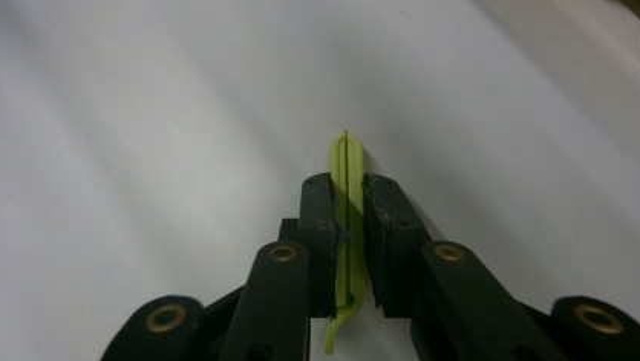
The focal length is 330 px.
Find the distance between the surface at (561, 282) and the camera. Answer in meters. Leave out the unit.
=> 0.110
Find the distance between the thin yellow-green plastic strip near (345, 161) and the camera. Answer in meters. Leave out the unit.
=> 0.092
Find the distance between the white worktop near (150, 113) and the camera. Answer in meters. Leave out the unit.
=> 0.123
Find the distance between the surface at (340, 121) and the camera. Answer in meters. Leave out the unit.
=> 0.122
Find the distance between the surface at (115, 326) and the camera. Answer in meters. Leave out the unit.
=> 0.108
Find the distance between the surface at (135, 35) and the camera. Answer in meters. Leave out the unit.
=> 0.130
